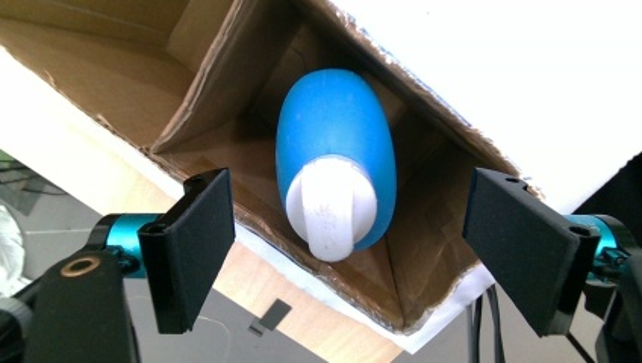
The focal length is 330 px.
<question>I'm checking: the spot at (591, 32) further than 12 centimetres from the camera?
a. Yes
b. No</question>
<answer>a. Yes</answer>
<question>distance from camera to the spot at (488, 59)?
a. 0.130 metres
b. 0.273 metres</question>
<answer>b. 0.273 metres</answer>
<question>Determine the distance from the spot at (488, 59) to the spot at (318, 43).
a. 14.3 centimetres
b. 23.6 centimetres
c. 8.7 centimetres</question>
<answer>a. 14.3 centimetres</answer>
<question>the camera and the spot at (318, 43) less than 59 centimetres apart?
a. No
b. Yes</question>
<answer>b. Yes</answer>
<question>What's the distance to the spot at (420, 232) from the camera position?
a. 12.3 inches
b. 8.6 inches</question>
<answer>b. 8.6 inches</answer>
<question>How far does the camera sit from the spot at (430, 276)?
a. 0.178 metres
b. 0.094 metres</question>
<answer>a. 0.178 metres</answer>
